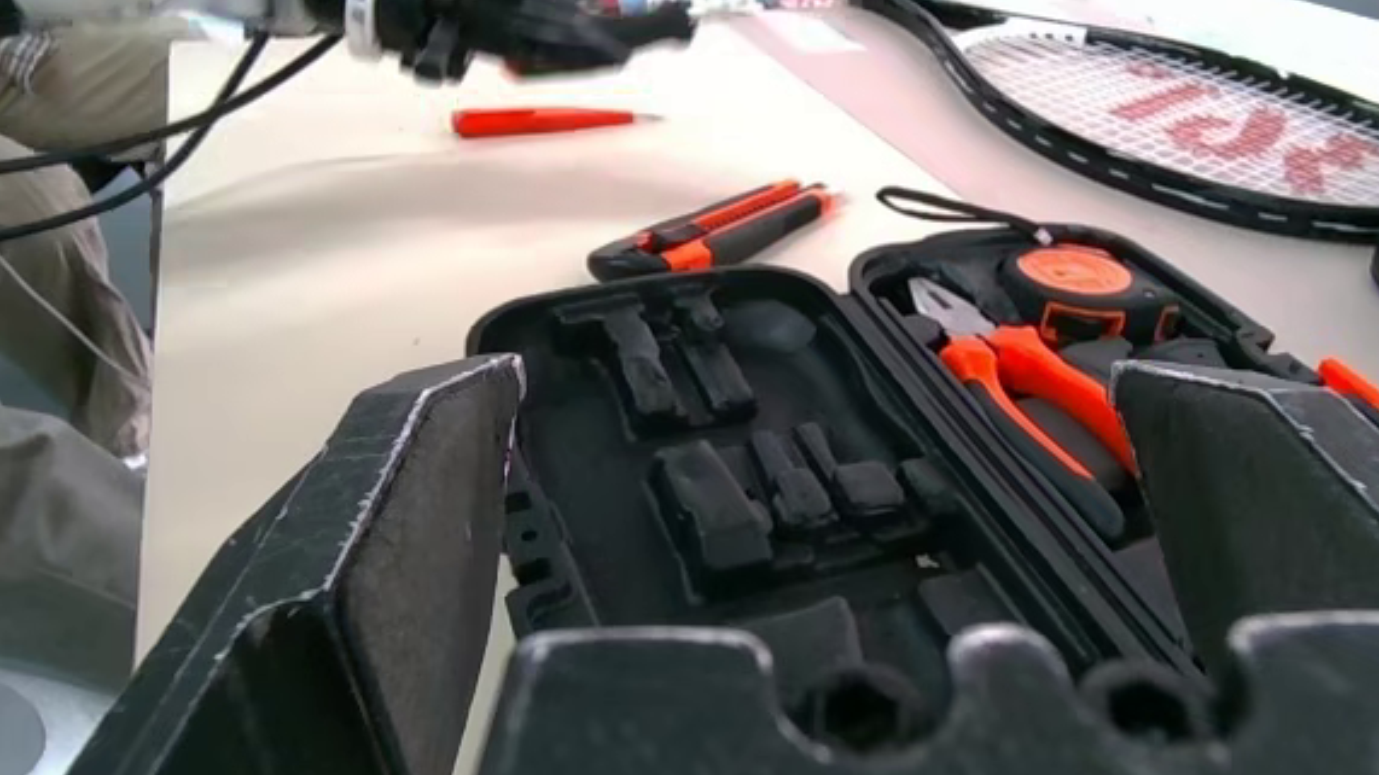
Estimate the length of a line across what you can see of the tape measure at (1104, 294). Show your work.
Actual span ~ 6.4 cm
Opposite edges: (1010, 294), (1172, 294)
Span in the image = 1172 - 1010 = 162 px
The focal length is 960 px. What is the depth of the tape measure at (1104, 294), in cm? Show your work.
Distance from the camera = focal length * actual span / span in the image = 960 * 6.4 / 162 = 37.9 cm
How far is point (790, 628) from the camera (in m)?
0.240
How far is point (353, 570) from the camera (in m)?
0.061
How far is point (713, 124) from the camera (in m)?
0.587
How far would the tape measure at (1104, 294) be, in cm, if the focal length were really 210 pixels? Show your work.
Distance from the camera = focal length * actual span / span in the image = 210 * 6.4 / 162 = 8.3 cm
